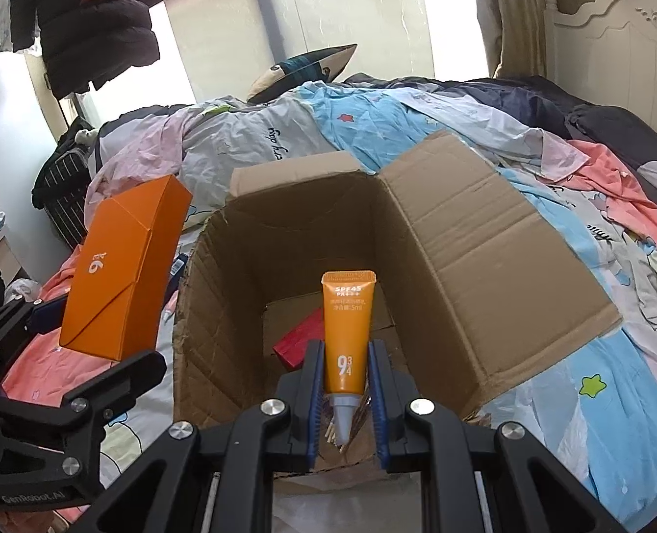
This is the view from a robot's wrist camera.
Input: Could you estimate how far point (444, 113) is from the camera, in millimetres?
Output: Around 581 millimetres
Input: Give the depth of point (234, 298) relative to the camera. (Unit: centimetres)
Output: Around 29.4 centimetres
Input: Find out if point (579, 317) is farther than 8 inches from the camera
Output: Nope
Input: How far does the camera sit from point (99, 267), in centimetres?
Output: Around 12.6 centimetres
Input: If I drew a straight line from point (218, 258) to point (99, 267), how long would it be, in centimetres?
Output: Around 14.5 centimetres
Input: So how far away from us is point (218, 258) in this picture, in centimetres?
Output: Around 27.0 centimetres
